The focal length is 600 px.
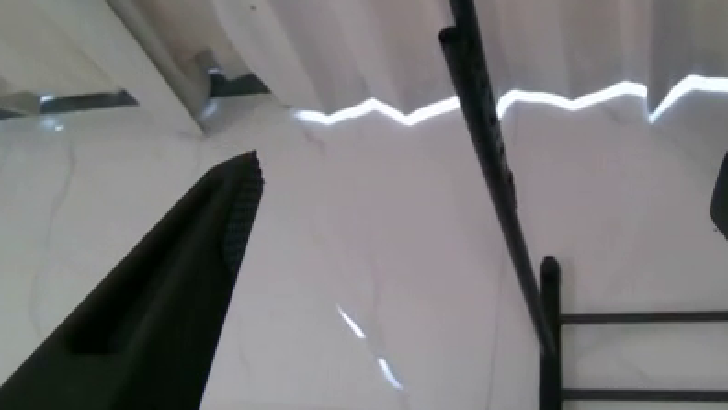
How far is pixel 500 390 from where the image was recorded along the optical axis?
1044mm

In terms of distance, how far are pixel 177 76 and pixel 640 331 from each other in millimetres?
1265

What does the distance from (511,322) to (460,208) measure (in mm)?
280

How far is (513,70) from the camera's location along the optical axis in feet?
4.291

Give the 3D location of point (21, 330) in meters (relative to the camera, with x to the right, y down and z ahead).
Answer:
(-0.786, 0.289, 1.497)

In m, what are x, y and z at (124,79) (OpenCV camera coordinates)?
(-0.603, -0.320, 1.596)

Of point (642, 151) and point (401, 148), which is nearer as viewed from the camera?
point (642, 151)

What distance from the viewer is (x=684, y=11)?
3.550 ft

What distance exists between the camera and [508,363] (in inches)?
41.94

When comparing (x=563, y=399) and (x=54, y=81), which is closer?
(x=563, y=399)

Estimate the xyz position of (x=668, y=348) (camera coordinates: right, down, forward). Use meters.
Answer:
(0.526, 0.250, 0.982)

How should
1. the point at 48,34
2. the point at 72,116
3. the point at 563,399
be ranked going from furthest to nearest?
the point at 72,116 → the point at 48,34 → the point at 563,399

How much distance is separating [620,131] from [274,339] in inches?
33.37

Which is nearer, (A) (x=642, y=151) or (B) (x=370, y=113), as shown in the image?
(A) (x=642, y=151)

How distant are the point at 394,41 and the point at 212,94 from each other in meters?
0.643

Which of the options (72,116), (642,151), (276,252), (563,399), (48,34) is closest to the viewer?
(563,399)

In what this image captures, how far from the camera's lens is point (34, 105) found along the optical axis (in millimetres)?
1931

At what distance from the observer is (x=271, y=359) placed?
48.52 inches

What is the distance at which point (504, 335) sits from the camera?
3.592 feet

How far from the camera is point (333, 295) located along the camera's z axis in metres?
1.266

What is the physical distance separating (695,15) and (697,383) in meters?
0.690

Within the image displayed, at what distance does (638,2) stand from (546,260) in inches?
20.92

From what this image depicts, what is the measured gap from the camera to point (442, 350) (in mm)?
1122
